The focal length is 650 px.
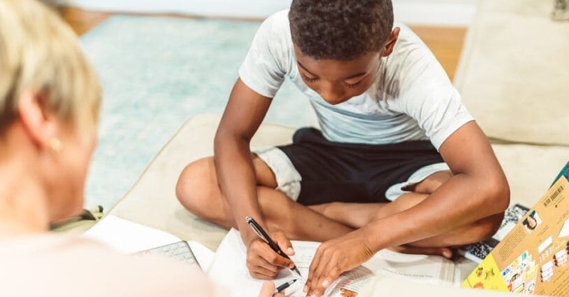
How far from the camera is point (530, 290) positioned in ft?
3.25

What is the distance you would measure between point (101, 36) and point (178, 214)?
193 centimetres

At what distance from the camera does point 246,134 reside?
1376mm

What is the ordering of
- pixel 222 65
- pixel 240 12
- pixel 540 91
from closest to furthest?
pixel 540 91 < pixel 222 65 < pixel 240 12

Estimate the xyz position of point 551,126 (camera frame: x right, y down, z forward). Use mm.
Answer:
(645, -53, 1577)

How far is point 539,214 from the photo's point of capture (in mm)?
1027

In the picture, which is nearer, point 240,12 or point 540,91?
point 540,91

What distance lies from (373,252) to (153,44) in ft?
6.87

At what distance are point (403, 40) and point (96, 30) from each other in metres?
2.27

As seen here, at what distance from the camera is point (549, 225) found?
99cm

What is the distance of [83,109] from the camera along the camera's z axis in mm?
592

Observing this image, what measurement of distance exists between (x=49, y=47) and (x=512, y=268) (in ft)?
2.65

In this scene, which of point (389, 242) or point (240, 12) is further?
point (240, 12)

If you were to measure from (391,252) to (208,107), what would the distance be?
1297 mm

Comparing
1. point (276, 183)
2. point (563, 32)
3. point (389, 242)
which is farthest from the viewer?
point (563, 32)

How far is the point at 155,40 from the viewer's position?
119 inches

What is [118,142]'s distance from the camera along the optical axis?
222 cm

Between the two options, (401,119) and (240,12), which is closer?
(401,119)

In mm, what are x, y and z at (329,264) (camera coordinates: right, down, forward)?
(77, 197, 1100)

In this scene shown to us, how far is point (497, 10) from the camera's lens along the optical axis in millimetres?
2191

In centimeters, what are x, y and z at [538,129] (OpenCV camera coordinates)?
(61, -4, 157)

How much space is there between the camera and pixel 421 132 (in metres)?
1.42

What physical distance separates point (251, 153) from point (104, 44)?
1.78m
